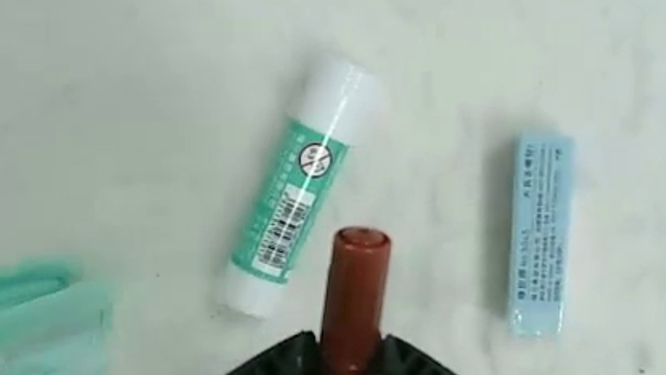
the green-and-white glue stick @ (x=295, y=185) or the red-brown cap @ (x=357, y=288) farther away - the green-and-white glue stick
the pale blue eraser @ (x=542, y=237) length - 0.06 m
